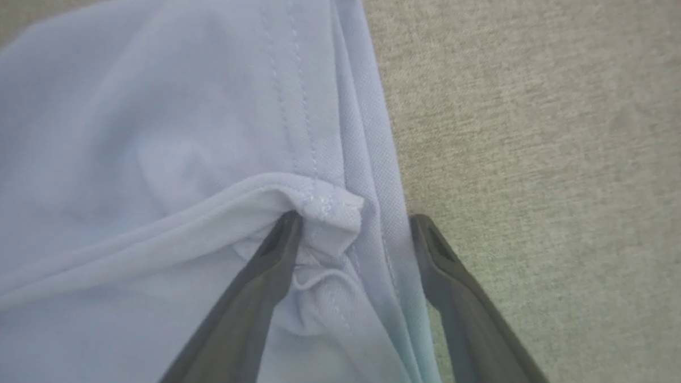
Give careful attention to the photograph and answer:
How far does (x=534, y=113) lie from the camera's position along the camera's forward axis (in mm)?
90

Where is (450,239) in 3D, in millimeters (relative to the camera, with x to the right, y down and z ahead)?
(38, 16, 95)

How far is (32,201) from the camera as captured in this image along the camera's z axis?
10.9 cm

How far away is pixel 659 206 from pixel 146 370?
20.0cm

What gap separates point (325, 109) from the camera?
0.311 feet

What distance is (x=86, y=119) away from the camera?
103mm

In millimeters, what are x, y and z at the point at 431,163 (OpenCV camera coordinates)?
(31, -9, 95)

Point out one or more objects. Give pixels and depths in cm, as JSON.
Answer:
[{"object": "hem", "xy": [373, 161], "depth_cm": 9.6}]

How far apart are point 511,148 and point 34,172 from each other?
17.9 centimetres

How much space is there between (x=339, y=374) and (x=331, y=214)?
0.205ft

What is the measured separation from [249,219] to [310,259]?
2.6 centimetres

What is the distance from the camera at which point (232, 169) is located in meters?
0.10

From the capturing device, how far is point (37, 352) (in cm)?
11.7

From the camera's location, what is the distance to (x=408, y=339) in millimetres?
101

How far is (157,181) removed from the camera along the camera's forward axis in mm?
102
